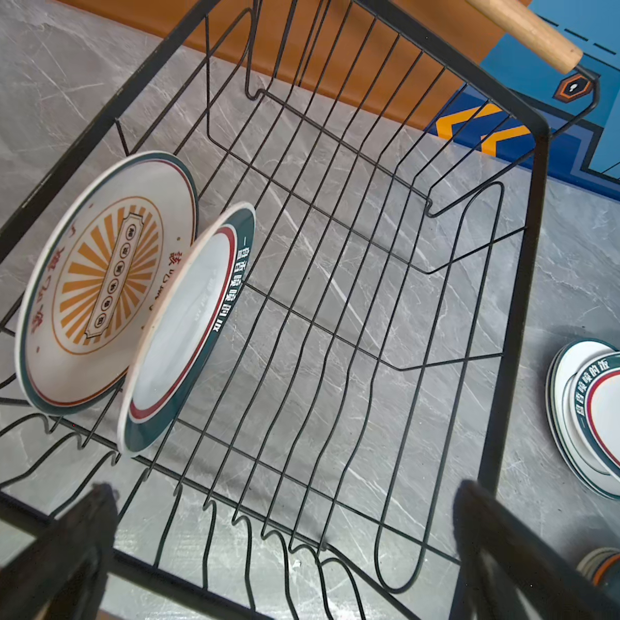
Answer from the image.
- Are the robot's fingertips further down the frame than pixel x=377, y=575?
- No.
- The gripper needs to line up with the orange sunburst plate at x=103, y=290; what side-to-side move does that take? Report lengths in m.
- Best guess: 0.12 meters left.
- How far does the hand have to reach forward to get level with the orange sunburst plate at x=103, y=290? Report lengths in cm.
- About 16 centimeters.
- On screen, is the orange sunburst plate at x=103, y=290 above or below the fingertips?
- In the image, the orange sunburst plate at x=103, y=290 is above the fingertips.
